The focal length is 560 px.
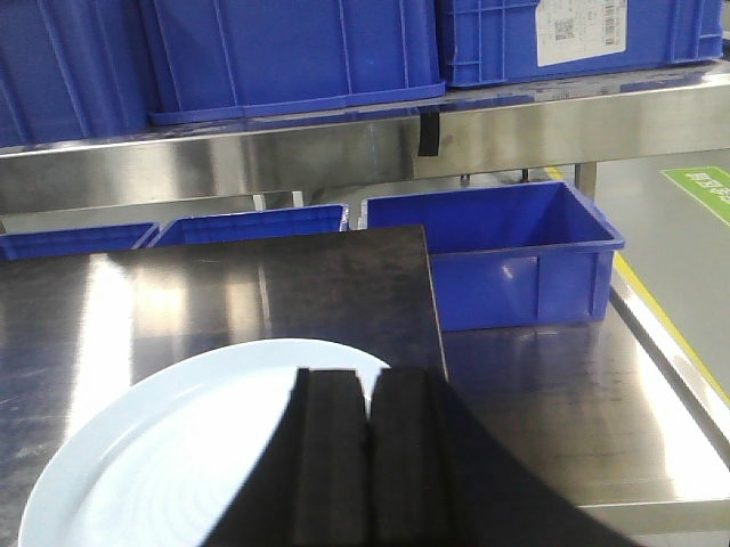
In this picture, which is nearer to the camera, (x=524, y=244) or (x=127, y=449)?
(x=127, y=449)

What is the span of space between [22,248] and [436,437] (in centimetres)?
145.7

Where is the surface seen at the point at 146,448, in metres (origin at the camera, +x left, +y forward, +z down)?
(0.115, 0.300, 0.103)

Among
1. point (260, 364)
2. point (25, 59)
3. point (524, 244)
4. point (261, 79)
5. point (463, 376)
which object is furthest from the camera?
point (524, 244)

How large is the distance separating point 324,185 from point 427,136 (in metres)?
0.106

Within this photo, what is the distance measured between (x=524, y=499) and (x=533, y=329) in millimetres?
1079

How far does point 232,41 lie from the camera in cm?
66.4

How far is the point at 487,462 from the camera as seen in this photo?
85mm

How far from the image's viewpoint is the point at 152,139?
1.721 feet

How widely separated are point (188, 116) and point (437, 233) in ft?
2.255

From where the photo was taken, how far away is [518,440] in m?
0.852

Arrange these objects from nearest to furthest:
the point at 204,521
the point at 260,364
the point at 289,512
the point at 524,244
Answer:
the point at 289,512
the point at 204,521
the point at 260,364
the point at 524,244

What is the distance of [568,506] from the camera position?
0.075 metres

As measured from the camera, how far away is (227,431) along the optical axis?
30.5 cm

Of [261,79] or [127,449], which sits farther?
[261,79]

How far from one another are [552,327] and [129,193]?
0.836 meters

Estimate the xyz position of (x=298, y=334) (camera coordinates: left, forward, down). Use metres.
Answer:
(0.047, 0.396, 0.057)

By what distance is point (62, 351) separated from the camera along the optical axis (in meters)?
0.410

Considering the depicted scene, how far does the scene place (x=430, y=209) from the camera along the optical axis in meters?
1.238

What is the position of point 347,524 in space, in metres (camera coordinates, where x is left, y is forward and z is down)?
(0.002, 0.076, 0.036)

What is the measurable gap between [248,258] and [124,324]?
12.4 cm

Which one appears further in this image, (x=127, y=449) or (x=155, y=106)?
(x=155, y=106)

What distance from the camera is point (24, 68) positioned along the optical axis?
1.915ft
